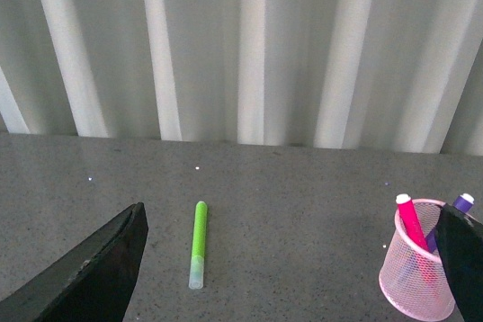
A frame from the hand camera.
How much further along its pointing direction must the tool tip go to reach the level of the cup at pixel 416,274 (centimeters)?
~16.6 cm.
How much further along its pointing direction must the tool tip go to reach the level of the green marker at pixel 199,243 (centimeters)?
~24.8 cm.
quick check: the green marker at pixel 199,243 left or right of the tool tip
Left.
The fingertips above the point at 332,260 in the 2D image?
Yes.
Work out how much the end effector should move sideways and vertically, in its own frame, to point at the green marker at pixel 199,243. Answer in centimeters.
7.8 cm left and 26.2 cm down.
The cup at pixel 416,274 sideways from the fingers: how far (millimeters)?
153 mm right.
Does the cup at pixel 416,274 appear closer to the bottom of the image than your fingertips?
Yes.
